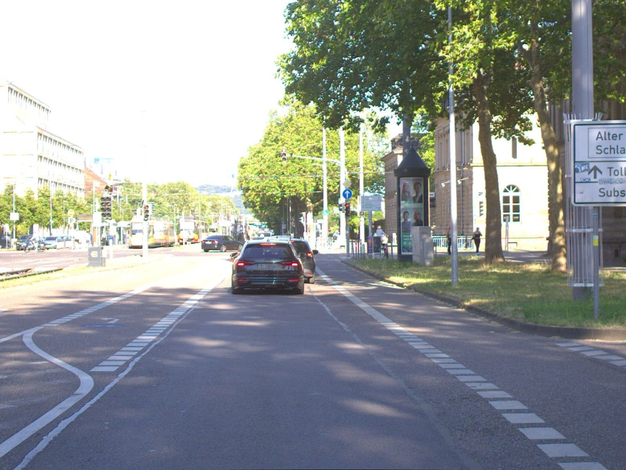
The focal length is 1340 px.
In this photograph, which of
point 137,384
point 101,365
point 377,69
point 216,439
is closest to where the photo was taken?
point 216,439

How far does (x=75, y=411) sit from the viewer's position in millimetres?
10618

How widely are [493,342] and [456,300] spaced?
40.3ft

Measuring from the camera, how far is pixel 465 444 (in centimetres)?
896

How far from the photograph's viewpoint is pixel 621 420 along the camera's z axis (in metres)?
9.92

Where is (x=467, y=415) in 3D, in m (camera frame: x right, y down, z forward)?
(1.19, 1.37, 10.27)

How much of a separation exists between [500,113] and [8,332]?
3294 centimetres

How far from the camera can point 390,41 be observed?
157ft

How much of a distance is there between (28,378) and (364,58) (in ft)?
121

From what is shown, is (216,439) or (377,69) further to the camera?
(377,69)

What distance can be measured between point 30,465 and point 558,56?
40261 mm

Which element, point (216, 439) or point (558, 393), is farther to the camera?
point (558, 393)

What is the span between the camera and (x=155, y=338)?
18782 millimetres

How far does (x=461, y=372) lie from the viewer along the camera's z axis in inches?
540

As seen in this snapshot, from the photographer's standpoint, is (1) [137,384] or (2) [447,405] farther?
(1) [137,384]

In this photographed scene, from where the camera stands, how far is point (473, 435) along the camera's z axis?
9.39 metres

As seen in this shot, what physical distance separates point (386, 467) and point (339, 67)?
135 feet

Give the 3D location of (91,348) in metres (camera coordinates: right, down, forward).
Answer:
(-2.80, 1.43, 17.00)

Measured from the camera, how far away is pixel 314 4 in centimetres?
5228

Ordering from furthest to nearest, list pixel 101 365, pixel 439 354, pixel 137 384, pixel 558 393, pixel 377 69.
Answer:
pixel 377 69
pixel 439 354
pixel 101 365
pixel 137 384
pixel 558 393

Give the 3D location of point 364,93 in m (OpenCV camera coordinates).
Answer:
(2.00, -5.48, 52.14)

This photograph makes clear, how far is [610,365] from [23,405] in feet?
21.5

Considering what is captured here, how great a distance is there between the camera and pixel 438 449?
8.75 metres
